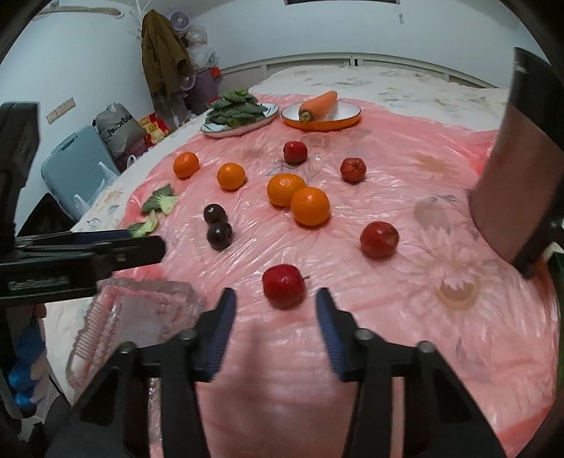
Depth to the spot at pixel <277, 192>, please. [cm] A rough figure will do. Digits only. 23
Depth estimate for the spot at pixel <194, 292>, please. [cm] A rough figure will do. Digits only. 17
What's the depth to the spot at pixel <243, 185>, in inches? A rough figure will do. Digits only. 11
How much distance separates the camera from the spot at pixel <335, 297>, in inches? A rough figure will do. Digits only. 6
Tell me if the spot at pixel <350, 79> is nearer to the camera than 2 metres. yep
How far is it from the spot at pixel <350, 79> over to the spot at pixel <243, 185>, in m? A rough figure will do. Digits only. 0.80
